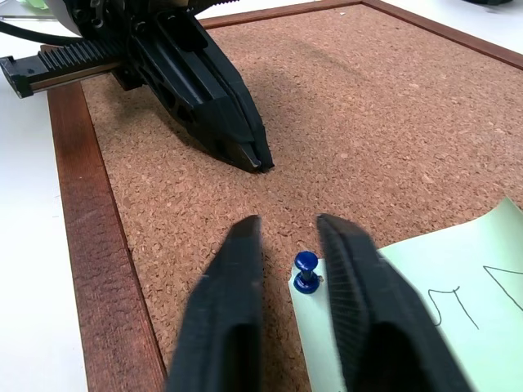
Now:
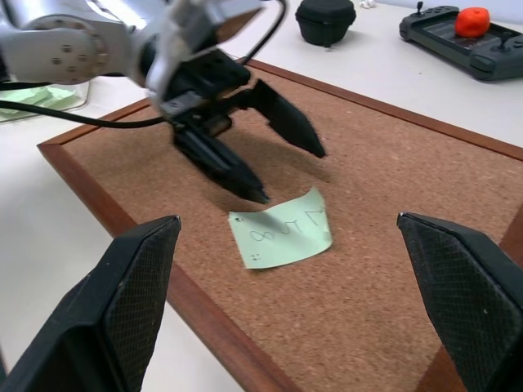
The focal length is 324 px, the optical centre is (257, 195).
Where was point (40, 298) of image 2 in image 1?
out of view
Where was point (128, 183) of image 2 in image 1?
[136, 127]
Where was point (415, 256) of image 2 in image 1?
on the gripper
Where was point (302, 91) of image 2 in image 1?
[455, 51]
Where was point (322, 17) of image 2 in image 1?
out of view
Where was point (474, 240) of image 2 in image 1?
on the gripper
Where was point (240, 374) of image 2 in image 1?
out of view
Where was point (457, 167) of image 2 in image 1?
out of view
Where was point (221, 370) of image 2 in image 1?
out of view
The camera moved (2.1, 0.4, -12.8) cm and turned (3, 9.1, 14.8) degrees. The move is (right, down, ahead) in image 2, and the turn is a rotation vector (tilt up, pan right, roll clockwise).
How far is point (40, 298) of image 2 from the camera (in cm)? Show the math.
Same point in image 1: out of view, so can't triangulate
Estimated depth ~ 20.5 cm
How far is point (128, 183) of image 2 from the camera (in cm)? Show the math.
Same point in image 1: (136, 127)
Lens distortion: small
With the camera's turn undone = (136, 127) rotated by (-3, -9.1, -14.8) degrees = (62, 182)
Parallax in x = 62 - 128 = -66 px
Pixels from centre = 62 - 257 = -195 px
Depth = (focal length * move right - pixels from centre * move ahead) / parallax = (324 * 2.1 - (-195) * (-12.8)) / (-66) = (680.4 - 2496) / (-66) = -1815.6 / (-66) = 27.5 cm
